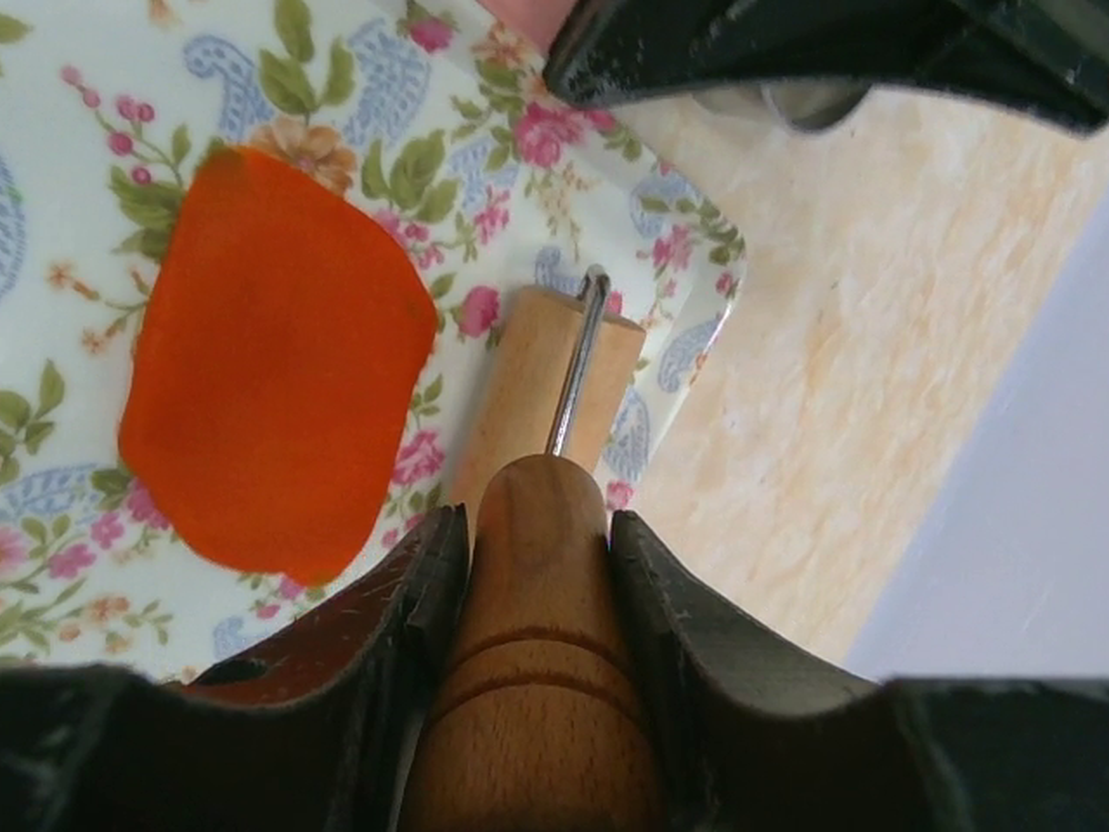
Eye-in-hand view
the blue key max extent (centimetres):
Not in the image
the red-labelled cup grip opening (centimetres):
No red-labelled cup in this image
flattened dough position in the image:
(276, 356)
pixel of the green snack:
Not visible
